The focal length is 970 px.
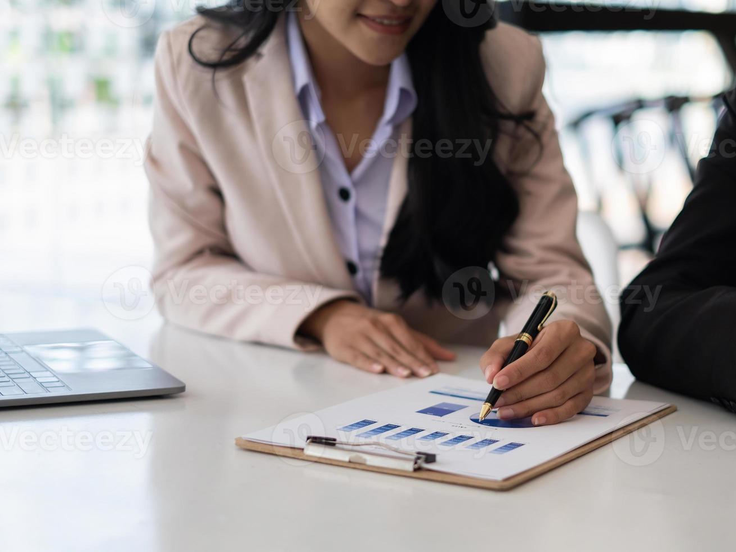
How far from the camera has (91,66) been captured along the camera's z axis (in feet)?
14.6

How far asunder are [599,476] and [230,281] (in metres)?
0.79

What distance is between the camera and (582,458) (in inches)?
35.1

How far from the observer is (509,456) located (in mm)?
863

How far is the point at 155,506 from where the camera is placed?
777 millimetres

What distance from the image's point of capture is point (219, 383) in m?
1.19

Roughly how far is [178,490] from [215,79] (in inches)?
34.2

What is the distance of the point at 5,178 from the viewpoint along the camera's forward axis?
4515 millimetres

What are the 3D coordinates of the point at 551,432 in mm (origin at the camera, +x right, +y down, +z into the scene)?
(181, 155, 949)

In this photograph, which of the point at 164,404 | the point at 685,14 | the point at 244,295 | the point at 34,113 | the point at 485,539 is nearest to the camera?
the point at 485,539

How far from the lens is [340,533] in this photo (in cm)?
72

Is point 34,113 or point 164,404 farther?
point 34,113

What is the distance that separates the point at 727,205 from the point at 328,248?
599 millimetres

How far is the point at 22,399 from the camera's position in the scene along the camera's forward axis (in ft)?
3.43

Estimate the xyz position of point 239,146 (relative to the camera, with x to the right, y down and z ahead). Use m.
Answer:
(-0.20, -0.20, 1.53)

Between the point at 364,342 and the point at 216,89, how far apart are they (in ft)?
1.65

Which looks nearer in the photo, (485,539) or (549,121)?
(485,539)

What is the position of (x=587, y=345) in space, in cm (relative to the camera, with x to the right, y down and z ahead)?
(25, 8, 108)

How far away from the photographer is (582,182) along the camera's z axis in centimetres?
396

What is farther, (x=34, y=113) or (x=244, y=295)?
(x=34, y=113)

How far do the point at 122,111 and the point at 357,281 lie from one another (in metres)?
3.31

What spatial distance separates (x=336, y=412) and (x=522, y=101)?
2.54 ft

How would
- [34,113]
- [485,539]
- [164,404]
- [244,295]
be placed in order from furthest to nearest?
[34,113]
[244,295]
[164,404]
[485,539]
